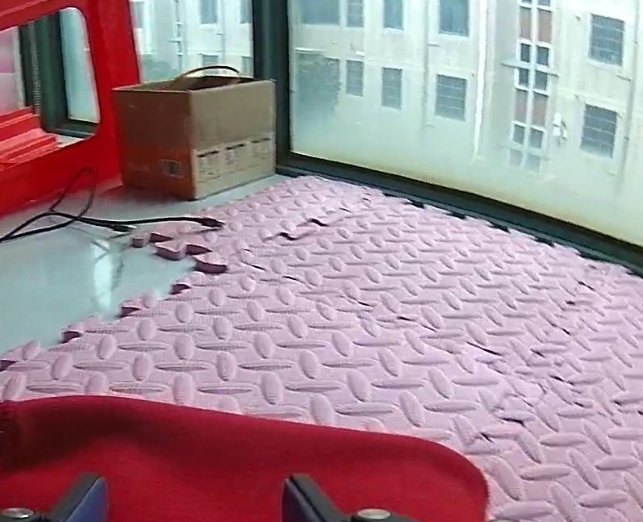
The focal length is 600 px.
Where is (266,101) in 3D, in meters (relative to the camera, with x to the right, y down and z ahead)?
(-0.070, -0.225, 0.827)

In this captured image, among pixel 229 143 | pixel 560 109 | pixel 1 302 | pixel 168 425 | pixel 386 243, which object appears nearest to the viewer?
pixel 168 425

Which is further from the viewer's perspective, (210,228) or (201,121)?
(201,121)

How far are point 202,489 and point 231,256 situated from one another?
36.8 centimetres

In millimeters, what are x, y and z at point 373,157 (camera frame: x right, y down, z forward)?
(75, -145, 839)

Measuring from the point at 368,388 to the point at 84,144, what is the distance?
57.4cm

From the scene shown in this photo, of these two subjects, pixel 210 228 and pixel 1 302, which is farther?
pixel 210 228

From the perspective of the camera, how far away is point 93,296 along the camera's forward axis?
0.49 metres

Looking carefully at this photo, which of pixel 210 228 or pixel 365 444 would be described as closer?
pixel 365 444

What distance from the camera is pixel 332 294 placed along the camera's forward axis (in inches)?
19.56

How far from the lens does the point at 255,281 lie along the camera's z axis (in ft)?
1.69

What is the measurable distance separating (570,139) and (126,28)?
59.4 centimetres

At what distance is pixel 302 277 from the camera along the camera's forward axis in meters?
0.52

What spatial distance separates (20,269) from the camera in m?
0.53

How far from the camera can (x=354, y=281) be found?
0.52 metres

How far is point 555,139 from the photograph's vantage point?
679 millimetres

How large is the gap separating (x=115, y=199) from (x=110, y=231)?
13.2 cm

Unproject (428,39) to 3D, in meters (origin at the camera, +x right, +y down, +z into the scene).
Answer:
(0.147, -0.284, 0.733)

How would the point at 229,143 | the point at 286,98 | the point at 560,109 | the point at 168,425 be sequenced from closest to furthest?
the point at 168,425, the point at 560,109, the point at 229,143, the point at 286,98

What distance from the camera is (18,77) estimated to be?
1.16 meters

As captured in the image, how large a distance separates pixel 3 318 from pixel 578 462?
43.4cm

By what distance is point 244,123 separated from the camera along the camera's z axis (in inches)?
31.37

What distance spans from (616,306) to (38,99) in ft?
3.81
